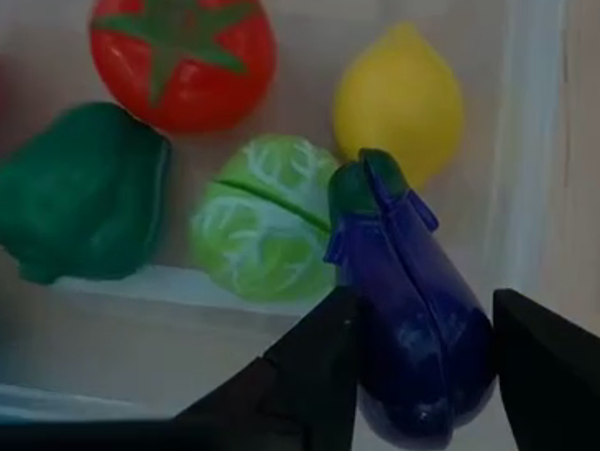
[request] Give the depth of the red tomato at pixel 183,45 relative to the camera.
(A) 4 cm (B) 15 cm (C) 8 cm
[reply] (B)
[request] Determine whether the fruit at pixel 398,99 is narrower than 2.6 cm.
(A) Yes (B) No
[reply] (B)
[request] closer to camera: the fruit at pixel 398,99 or the purple eggplant?
(A) the fruit (B) the purple eggplant
[reply] (B)
